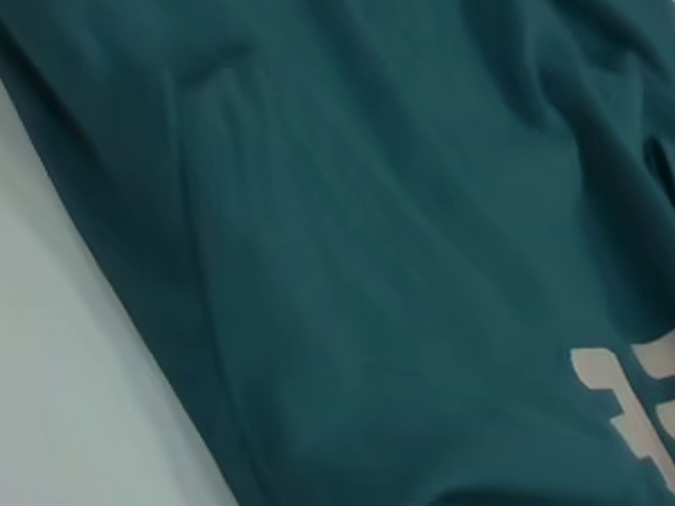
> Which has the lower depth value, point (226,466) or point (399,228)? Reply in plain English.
Point (226,466) is the nearer one.
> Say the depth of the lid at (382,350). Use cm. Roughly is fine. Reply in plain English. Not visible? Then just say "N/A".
N/A
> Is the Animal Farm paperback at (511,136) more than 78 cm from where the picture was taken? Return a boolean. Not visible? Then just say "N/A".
N/A
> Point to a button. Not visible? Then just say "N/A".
N/A
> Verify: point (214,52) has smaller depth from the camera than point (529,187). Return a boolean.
true
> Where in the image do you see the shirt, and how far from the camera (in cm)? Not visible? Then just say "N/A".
(464,226), 36 cm
